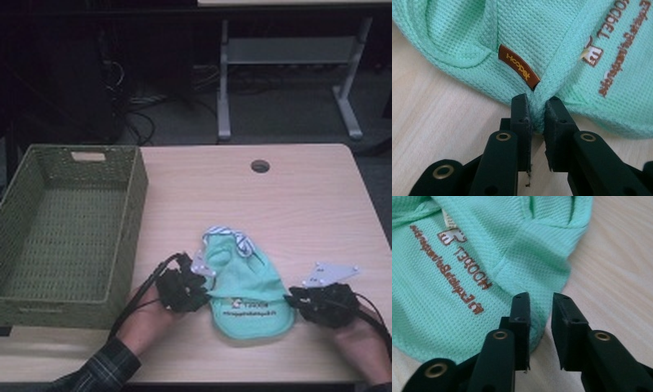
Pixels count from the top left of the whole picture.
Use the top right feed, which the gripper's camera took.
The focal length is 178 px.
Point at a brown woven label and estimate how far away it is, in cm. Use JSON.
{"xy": [518, 66], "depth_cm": 9.7}
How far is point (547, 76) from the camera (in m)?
0.095
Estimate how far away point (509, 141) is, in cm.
6.8
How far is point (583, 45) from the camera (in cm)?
9.9
